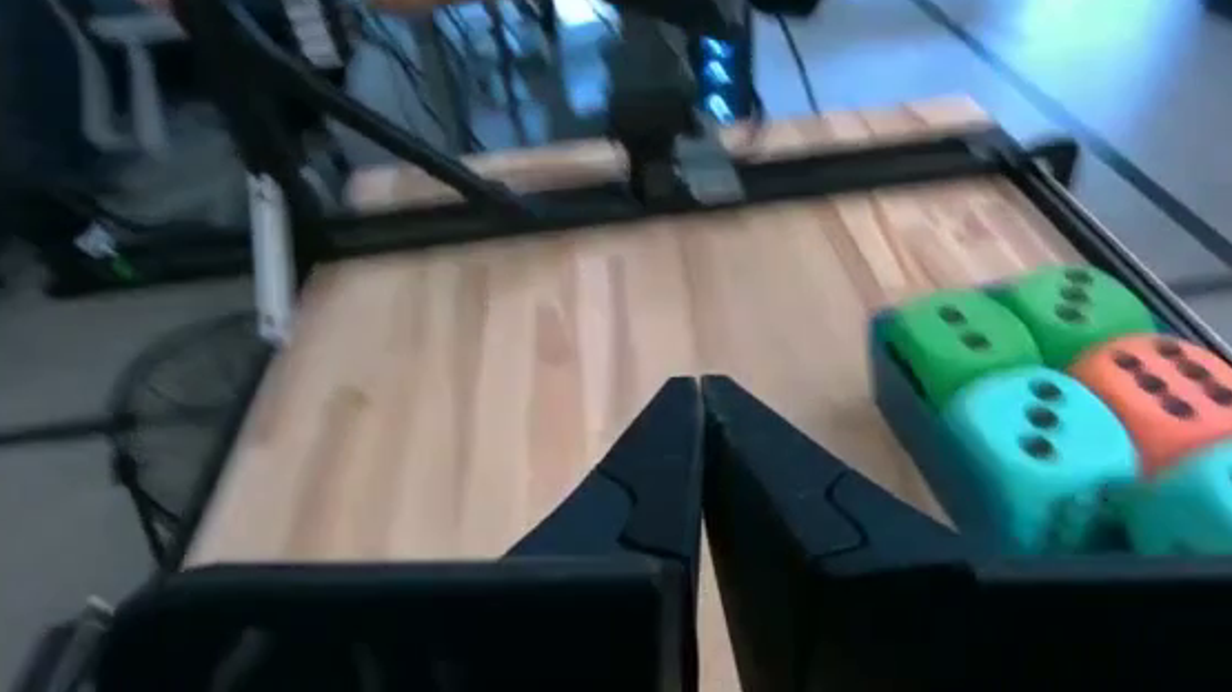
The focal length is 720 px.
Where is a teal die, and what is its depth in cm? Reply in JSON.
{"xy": [1048, 455], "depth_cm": 39.1}
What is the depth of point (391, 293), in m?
0.700
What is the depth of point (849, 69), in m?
2.988
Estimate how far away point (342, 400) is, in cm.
59.1
